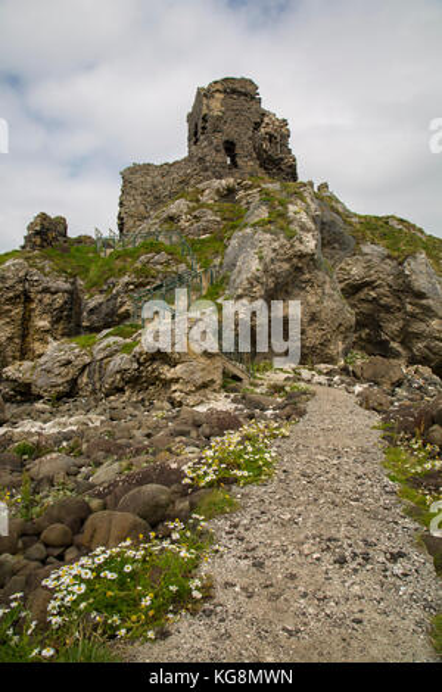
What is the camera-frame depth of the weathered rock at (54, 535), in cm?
443.8
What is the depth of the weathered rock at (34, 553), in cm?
424.6
